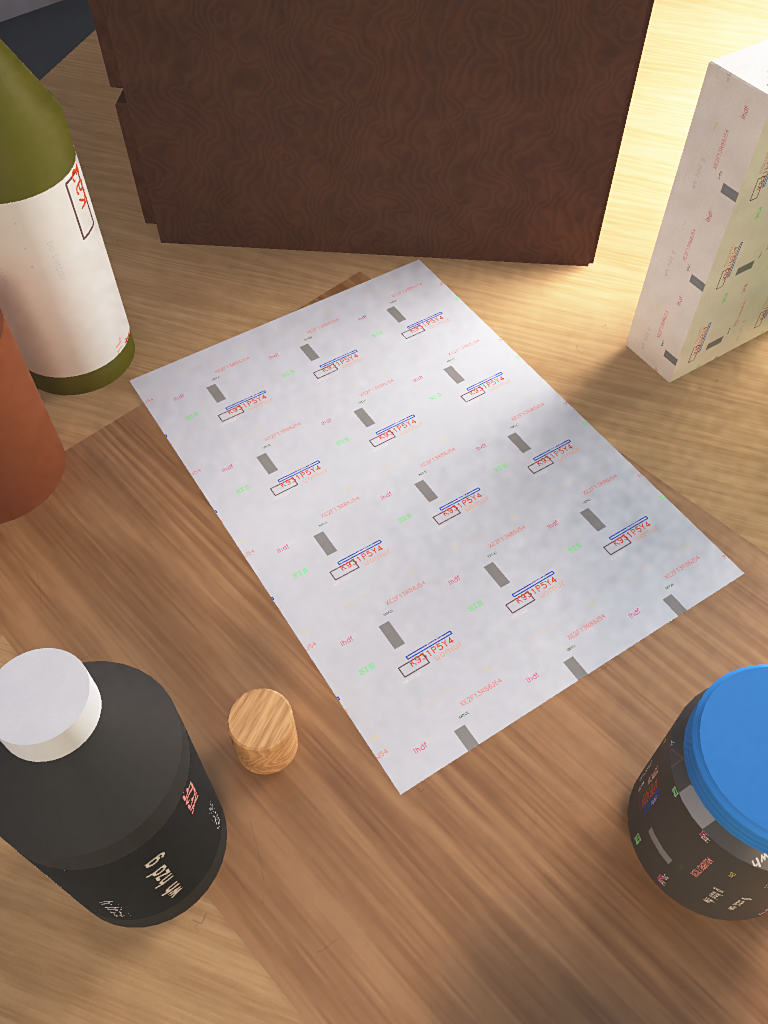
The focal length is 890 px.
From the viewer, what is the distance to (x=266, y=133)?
21.22 inches

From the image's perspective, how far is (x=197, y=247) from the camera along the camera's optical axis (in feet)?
1.998

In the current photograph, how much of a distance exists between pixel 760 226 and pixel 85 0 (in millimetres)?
2503

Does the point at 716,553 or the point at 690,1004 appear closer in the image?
the point at 690,1004

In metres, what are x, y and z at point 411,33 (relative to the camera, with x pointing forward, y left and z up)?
(0.484, -0.015, 0.261)

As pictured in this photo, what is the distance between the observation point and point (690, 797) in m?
0.308

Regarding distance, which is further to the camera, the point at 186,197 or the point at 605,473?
the point at 186,197

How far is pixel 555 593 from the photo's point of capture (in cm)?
44.7

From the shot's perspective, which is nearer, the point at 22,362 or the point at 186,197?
the point at 22,362

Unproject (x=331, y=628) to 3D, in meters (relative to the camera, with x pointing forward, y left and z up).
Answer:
(0.435, 0.026, -0.057)

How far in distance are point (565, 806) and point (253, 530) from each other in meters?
0.207

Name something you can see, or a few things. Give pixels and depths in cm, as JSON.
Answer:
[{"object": "bottle", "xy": [106, 788], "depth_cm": 27.0}]

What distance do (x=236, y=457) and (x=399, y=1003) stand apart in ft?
0.933

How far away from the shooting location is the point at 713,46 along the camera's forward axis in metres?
0.770

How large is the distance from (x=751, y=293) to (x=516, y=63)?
0.185m

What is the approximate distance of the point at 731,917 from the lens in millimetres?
347

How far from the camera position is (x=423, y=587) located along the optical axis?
449 mm

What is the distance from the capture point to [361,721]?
40.7cm
